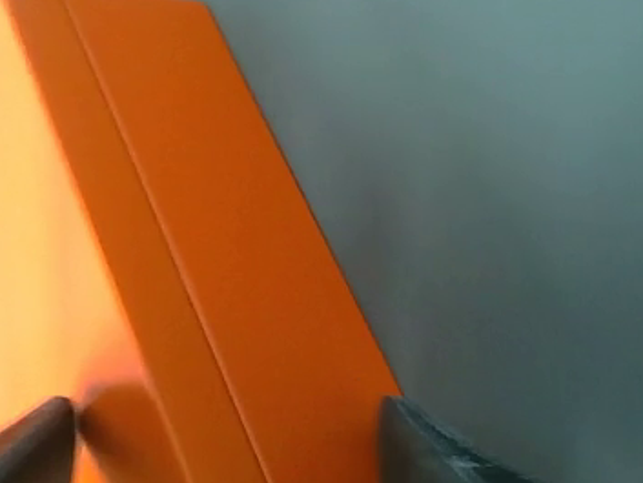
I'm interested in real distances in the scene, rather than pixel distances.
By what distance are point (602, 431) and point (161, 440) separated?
0.08 m

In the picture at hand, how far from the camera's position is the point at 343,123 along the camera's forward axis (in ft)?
0.59

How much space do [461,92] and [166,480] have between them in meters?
0.10

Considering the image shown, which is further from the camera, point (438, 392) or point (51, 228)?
point (438, 392)

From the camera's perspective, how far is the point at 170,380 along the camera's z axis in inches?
4.86

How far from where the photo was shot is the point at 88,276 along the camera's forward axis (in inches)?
5.19

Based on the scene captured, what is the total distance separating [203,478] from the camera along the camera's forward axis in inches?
4.57

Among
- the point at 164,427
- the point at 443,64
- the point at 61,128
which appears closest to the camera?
the point at 164,427

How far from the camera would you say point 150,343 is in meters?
0.12

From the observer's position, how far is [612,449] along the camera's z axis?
137mm

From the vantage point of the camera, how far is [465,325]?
0.517 ft

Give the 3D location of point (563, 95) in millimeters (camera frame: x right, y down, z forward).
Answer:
(45, -27, 143)

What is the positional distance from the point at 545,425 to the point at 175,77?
0.373 ft

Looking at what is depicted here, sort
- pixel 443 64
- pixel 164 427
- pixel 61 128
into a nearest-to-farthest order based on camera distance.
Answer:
pixel 164 427 < pixel 61 128 < pixel 443 64

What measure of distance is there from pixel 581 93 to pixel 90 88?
0.10 metres

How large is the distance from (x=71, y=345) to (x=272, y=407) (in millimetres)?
42

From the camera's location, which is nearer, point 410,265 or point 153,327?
point 153,327

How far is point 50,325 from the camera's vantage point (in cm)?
14.4

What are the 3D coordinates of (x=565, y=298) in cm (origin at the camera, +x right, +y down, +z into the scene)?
(4.7, 1.1, 14.3)

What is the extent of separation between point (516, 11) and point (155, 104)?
7.8cm

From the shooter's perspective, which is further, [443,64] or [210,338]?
[443,64]

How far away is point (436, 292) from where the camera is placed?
16.2 cm

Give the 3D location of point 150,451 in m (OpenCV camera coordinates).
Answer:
(-0.030, 0.037, 0.121)
